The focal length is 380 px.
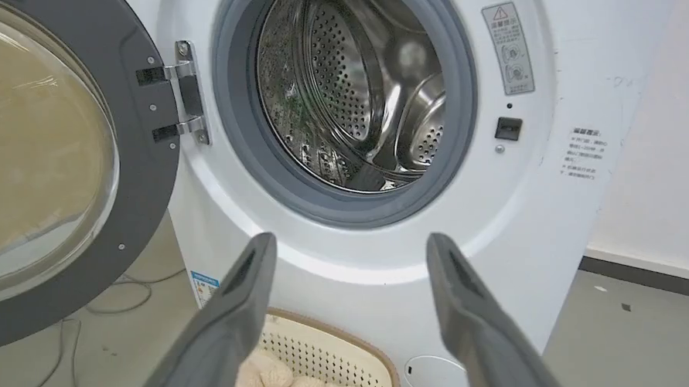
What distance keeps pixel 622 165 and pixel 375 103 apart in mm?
526

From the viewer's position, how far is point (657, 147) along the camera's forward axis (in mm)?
731

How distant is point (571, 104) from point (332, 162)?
21.98 inches

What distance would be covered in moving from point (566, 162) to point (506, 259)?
0.13 m

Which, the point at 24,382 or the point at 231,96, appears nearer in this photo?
the point at 231,96

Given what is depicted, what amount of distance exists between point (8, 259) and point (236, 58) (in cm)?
34.4

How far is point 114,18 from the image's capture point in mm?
428

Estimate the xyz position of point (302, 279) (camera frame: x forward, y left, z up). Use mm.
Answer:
(581, 65, -135)

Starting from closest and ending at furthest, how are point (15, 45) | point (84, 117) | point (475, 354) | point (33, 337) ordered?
point (475, 354) → point (15, 45) → point (84, 117) → point (33, 337)

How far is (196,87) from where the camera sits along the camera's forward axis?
526 millimetres

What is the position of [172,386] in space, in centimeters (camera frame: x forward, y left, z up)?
(6.3, 3.0, -3.4)

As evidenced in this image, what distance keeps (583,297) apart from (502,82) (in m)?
0.70

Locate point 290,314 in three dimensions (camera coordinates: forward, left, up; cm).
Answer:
(59.2, 8.7, -19.4)

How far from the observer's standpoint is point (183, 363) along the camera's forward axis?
68 millimetres

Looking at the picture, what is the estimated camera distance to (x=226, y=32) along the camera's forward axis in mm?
475

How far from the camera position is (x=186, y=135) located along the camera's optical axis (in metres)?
0.56

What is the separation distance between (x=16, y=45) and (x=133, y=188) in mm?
195

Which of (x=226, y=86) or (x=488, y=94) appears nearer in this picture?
(x=488, y=94)

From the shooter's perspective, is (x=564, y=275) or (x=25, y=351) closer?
(x=564, y=275)

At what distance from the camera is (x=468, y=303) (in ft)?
0.27

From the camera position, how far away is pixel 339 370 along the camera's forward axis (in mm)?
586

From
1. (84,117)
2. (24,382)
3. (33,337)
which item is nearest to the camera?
(84,117)

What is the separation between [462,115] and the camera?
0.39 meters
